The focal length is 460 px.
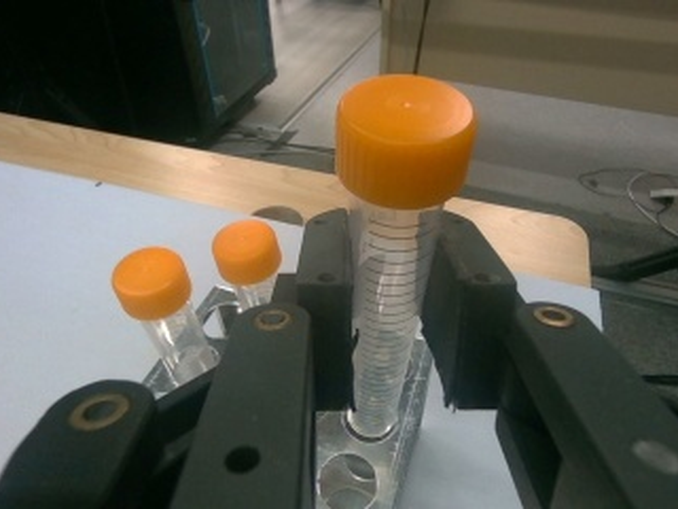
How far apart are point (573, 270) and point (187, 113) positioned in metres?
1.481

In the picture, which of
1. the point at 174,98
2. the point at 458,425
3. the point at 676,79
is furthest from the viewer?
the point at 174,98

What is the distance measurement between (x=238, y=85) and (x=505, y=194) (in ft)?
3.546

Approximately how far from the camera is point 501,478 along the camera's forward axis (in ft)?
0.711

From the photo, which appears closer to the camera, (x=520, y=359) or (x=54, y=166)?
(x=520, y=359)

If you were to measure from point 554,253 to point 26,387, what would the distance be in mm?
363

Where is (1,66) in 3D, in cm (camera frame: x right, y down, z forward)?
(-100.2, -55.7, 138.9)

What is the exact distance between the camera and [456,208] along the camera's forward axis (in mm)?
399

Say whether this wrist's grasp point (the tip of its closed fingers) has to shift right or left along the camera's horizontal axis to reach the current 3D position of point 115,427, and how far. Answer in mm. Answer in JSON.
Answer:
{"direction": "left", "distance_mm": 39}

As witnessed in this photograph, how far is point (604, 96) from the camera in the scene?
122.1 cm

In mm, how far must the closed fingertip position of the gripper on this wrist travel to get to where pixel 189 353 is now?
83

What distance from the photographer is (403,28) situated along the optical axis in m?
1.320

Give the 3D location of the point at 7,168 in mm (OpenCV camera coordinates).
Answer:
(-297, -77, 420)

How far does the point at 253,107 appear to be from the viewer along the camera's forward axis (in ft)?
6.628

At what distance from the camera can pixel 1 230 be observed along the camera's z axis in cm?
35.8

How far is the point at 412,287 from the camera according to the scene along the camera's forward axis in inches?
3.31

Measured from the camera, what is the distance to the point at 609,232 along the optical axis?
139.8 centimetres

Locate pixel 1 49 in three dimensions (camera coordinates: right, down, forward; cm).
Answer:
(-98.1, -59.5, 136.1)

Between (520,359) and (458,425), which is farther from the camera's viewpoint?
(458,425)

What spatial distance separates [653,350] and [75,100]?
5.938 ft

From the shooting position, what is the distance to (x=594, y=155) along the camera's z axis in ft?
5.658

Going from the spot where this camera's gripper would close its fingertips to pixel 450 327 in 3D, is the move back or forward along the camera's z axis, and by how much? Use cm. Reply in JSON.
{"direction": "back", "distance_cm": 3.1}

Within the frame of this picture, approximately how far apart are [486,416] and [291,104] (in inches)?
77.40

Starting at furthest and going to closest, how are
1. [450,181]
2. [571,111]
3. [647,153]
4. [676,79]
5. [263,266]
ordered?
[571,111], [647,153], [676,79], [263,266], [450,181]

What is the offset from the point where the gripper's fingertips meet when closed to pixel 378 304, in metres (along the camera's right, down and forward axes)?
(-0.005, 0.003, -0.025)

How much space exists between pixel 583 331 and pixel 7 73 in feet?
5.826

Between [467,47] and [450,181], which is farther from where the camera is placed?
[467,47]
